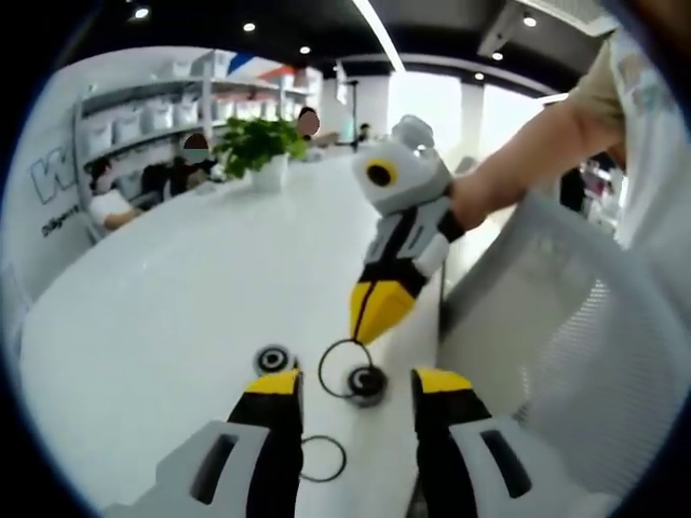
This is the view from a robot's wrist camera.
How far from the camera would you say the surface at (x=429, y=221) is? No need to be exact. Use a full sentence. The depth at the surface at (x=429, y=221) is 173 mm.
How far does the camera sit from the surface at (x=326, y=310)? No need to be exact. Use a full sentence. By my estimate, the surface at (x=326, y=310) is 285 mm from the camera.
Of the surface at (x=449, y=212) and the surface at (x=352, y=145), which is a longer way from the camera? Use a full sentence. Of the pair the surface at (x=449, y=212) and the surface at (x=352, y=145), the one farther out is the surface at (x=352, y=145).
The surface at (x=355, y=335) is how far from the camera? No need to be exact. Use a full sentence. The distance between the camera and the surface at (x=355, y=335) comes out to 159 mm.
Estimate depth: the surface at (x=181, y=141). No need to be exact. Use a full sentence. In this image, the depth of the surface at (x=181, y=141) is roughly 1762 mm.
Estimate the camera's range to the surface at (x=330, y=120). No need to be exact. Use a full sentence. The distance from the camera to the surface at (x=330, y=120) is 4306 mm.
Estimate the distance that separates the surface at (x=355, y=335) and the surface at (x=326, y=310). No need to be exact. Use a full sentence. The 3D distance between the surface at (x=355, y=335) and the surface at (x=326, y=310) comes to 131 mm.
